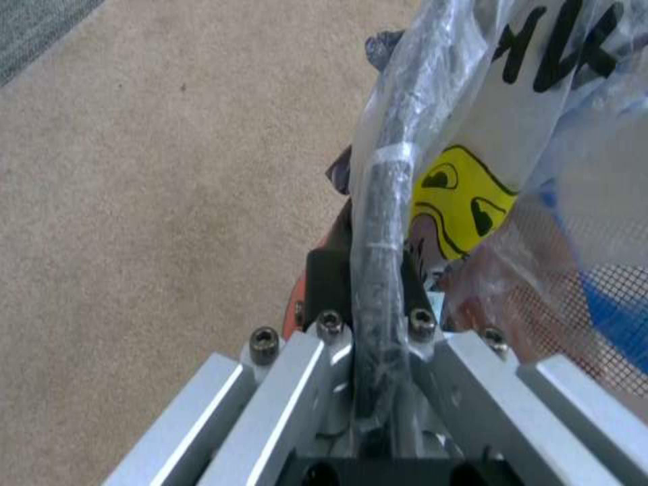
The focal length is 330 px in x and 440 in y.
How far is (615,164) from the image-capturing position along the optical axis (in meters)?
0.158

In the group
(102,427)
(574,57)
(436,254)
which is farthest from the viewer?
(102,427)

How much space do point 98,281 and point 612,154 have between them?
0.462m

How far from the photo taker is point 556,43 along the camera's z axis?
0.127 metres

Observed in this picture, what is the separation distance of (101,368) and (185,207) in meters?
0.167

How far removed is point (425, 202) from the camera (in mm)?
193

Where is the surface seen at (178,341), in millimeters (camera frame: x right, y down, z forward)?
(-167, 86, 379)

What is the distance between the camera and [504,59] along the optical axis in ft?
0.435

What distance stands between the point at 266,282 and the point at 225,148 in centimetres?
16.0

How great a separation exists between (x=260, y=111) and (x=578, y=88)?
0.425m

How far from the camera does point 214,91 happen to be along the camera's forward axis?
49.3 cm

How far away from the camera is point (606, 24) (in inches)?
4.82

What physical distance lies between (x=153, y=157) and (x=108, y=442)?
0.262 meters

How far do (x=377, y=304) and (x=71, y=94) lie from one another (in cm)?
53.1

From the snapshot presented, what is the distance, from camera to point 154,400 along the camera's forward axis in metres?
0.356

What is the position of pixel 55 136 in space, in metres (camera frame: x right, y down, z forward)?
(-0.348, -0.104, 0.423)

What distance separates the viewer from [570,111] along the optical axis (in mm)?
148

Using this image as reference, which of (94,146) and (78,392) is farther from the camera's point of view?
(94,146)

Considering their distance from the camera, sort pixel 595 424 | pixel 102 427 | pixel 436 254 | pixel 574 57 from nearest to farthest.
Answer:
1. pixel 595 424
2. pixel 574 57
3. pixel 436 254
4. pixel 102 427

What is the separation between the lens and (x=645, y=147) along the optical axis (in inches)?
5.81

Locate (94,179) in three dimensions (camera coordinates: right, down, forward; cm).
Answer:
(-29.1, -6.0, 41.6)

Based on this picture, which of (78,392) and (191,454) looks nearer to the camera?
(191,454)

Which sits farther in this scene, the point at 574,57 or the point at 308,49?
the point at 308,49
